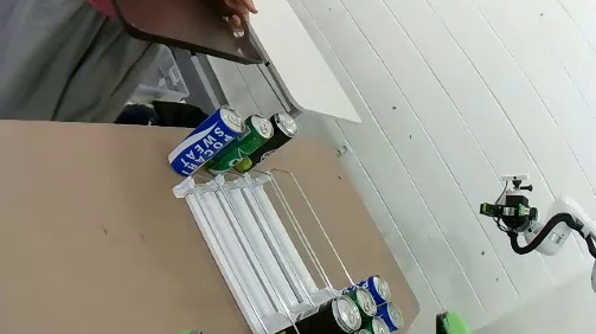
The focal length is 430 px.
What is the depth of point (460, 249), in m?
2.054
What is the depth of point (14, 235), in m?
0.377
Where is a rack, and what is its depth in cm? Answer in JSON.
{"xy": [260, 245], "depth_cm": 73.6}
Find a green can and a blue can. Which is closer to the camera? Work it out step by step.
Green can: at (260, 130), depth: about 69.2 cm
Blue can: at (220, 128), depth: about 62.0 cm
Depths: 62.0 < 69.2
Closer: blue can
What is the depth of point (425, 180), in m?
2.111
